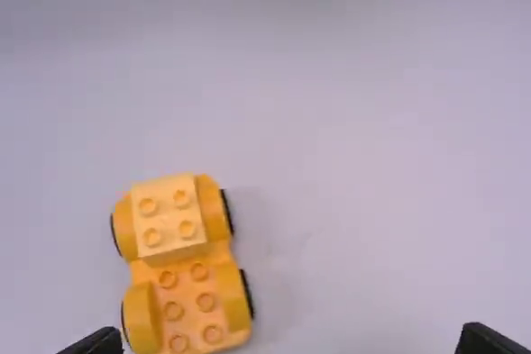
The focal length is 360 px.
Vertical direction in the photo, the yellow car to the pale yellow block @ (169, 213): up.
to line up with the gripper, the yellow car should go in the frame to the right.
The sideways direction that takes the gripper away from the pale yellow block @ (169, 213) is right.
